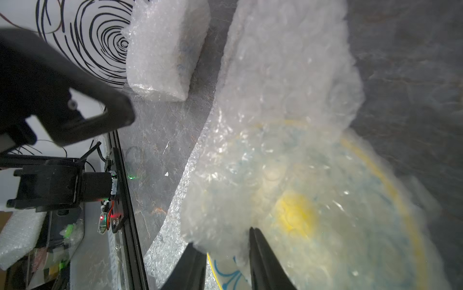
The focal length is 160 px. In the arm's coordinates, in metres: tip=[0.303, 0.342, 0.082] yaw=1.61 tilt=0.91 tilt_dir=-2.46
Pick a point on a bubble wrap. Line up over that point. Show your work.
Bubble wrap: at (164, 33)
Going straight down, the gripper lands at: (228, 237)
Error right in the picture ≈ -0.099 m
Error up in the picture ≈ 0.193 m
Picture right, in the arm's axes = (cos(yaw), sin(yaw)) = (cos(1.61), sin(1.61)) = (-0.039, 0.999)
Picture up, in the arm's axes = (-sin(yaw), cos(yaw)) = (-0.999, -0.039)
Move = error right * picture right + error up * picture up = -0.099 * (-0.039, 0.999) + 0.193 * (-0.999, -0.039) = (-0.189, -0.106) m
New position = tip + move = (0.303, 0.342) + (-0.189, -0.106) = (0.114, 0.236) m
Distance to move = sqrt((-0.189)^2 + (-0.106)^2) = 0.217 m
Lined up before the move (within 0.02 m)? 0.217 >= 0.02, so no
